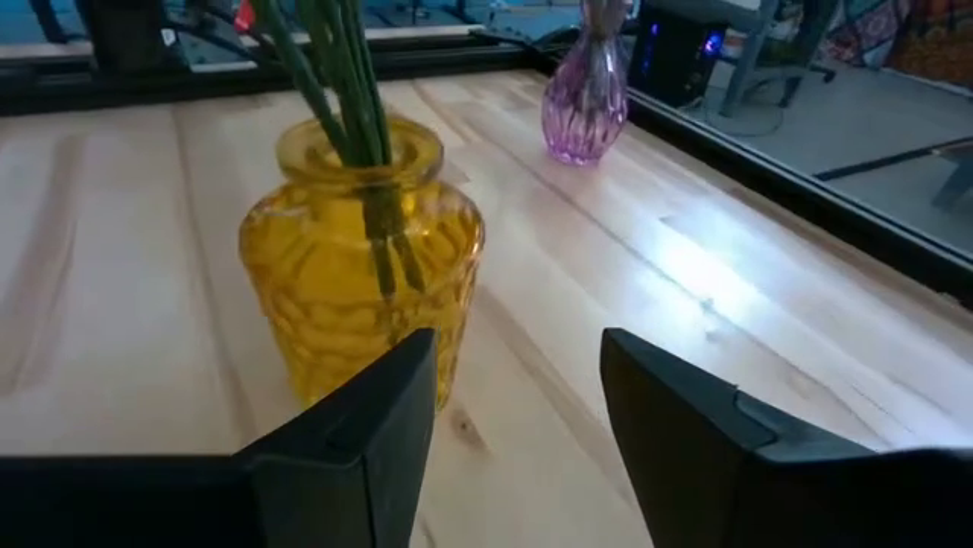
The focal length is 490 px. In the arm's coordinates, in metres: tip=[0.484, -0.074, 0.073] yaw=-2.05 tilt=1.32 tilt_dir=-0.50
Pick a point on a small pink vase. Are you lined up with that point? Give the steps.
Small pink vase: at (586, 101)
Spot straight below the gripper: (501, 528)
Gap right in the picture ≈ 0.059 m
Gap up in the picture ≈ 0.254 m
Picture right, in the arm's axes = (cos(yaw), sin(yaw)) = (cos(-2.05), sin(-2.05)) = (-0.461, -0.887)
Picture up, in the arm's axes = (-sin(yaw), cos(yaw)) = (0.887, -0.461)
Move = gap right × picture right + gap up × picture up = 0.059 × (-0.461, -0.887) + 0.254 × (0.887, -0.461) = (0.198, -0.169) m
New position = tip + move = (0.484, -0.074) + (0.198, -0.169) = (0.682, -0.243) m
Length of the move = √(0.198² + (-0.169)²) = 0.260 m
Lined up (within 0.02 m)? 0.260 ≥ 0.02, so no
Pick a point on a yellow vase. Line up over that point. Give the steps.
Yellow vase: at (362, 282)
Spot straight below the gripper: (501, 528)
Gap right in the picture ≈ -0.043 m
Gap up in the picture ≈ 0.025 m
Picture right, in the arm's axes = (cos(yaw), sin(yaw)) = (cos(-2.05), sin(-2.05)) = (-0.461, -0.887)
Picture up, in the arm's axes = (-sin(yaw), cos(yaw)) = (0.887, -0.461)
Move = gap right × picture right + gap up × picture up = -0.043 × (-0.461, -0.887) + 0.025 × (0.887, -0.461) = (0.042, 0.027) m
New position = tip + move = (0.484, -0.074) + (0.042, 0.027) = (0.526, -0.047) m
Length of the move = √(0.042² + 0.027²) = 0.050 m
Lined up already (within 0.02 m)? 0.050 ≥ 0.02, so no
